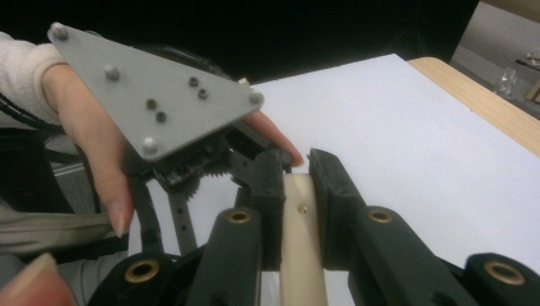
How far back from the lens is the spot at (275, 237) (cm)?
I'd say 7.6 centimeters.
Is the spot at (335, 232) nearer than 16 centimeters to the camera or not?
yes
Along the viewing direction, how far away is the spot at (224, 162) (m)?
Its depth is about 0.179 meters.
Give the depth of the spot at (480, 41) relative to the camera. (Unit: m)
The camera is 1.916 meters from the spot at (480, 41).
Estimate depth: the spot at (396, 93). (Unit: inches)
The spot at (396, 93) sits about 18.0 inches away.
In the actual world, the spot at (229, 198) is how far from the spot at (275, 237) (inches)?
Approximately 10.2 inches.
